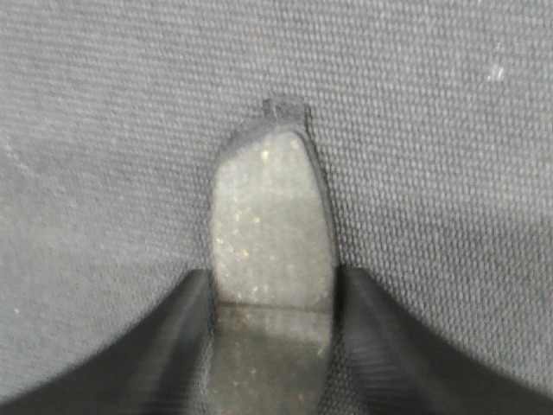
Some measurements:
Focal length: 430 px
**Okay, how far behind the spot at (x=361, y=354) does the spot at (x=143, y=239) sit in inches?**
1.9

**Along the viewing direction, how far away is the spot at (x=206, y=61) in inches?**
5.2

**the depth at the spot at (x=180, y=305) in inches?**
3.7

